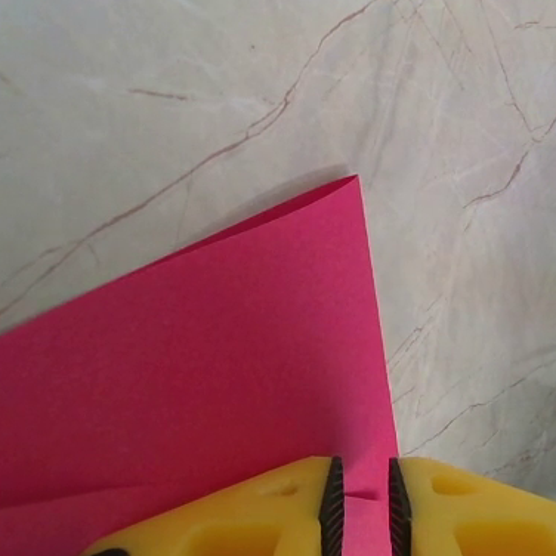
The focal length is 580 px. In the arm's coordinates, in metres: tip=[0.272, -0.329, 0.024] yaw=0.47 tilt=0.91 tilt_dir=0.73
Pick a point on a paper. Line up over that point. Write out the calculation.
Paper: at (191, 383)
Going straight down, the gripper lands at: (320, 465)
Gap right in the picture: about -0.024 m
Gap up in the picture: about 0.025 m
Picture right, in the arm's axes = (cos(yaw), sin(yaw)) = (cos(0.47), sin(0.47)) = (0.892, 0.453)
Picture up, in the arm's axes = (-sin(yaw), cos(yaw)) = (-0.453, 0.892)
Move = gap right * picture right + gap up * picture up = -0.024 * (0.892, 0.453) + 0.025 * (-0.453, 0.892) = (-0.033, 0.011) m
Target = tip + move = (0.272, -0.329) + (-0.033, 0.011) = (0.239, -0.318) m
Distance to move = sqrt((-0.033)^2 + 0.011^2) = 0.035 m
Lined up to begin with (within 0.02 m)? 0.035 >= 0.02, so no
